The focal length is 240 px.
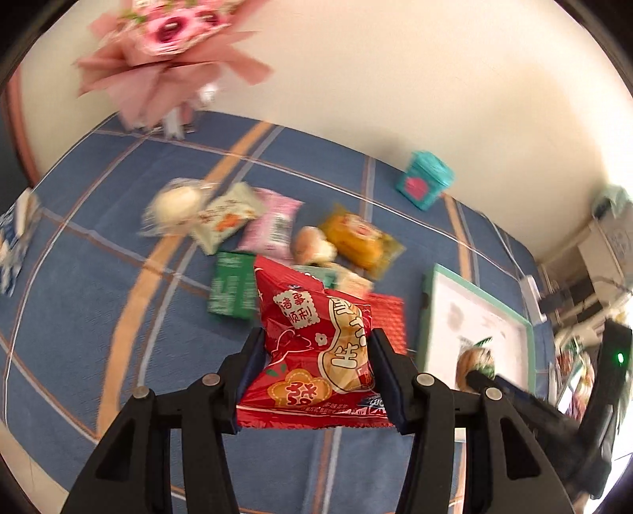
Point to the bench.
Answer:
(99, 253)

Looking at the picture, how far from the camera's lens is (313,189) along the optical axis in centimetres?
35.6

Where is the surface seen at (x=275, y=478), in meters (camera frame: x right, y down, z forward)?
(-0.038, 0.196, 0.166)

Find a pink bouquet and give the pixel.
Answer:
(166, 51)

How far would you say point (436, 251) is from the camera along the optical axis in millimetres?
371

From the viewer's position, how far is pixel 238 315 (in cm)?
21.4

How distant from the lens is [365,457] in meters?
0.197

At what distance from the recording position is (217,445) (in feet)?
0.159

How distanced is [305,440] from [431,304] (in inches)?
8.64

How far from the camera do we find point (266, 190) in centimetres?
29.8

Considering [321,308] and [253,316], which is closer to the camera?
[321,308]

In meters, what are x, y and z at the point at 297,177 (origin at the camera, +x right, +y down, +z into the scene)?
(-0.028, -0.147, 0.360)

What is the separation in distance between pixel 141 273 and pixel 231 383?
0.224 meters

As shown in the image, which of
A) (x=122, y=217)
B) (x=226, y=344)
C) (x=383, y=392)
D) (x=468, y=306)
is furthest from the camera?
(x=468, y=306)

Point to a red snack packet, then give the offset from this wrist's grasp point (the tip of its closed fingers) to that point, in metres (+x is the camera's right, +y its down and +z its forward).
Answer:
[316, 356], offset (0.001, 0.000, -0.036)

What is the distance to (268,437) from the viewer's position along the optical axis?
187 mm

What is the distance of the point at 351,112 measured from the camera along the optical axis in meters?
0.395

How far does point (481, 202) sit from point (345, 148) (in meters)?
0.365

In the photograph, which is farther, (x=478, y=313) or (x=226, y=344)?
(x=478, y=313)

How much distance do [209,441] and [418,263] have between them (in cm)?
35.4
